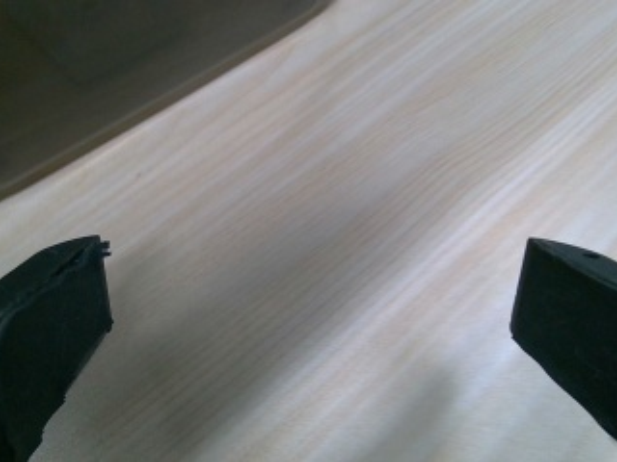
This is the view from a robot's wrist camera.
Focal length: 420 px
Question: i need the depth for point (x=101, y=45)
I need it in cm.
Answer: 15.7

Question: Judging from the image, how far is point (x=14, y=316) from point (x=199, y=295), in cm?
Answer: 6.3

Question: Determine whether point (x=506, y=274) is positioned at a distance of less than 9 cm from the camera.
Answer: no

